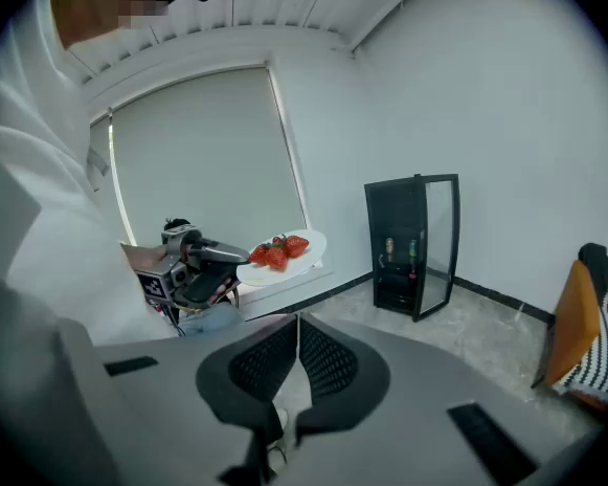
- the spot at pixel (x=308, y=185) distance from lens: 1.325 meters.
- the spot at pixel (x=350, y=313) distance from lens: 1.355 meters.
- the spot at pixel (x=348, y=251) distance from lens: 1.593 meters.
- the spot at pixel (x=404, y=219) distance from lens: 1.084 meters.
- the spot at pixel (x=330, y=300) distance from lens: 1.612 meters.
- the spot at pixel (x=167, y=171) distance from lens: 1.072 meters.
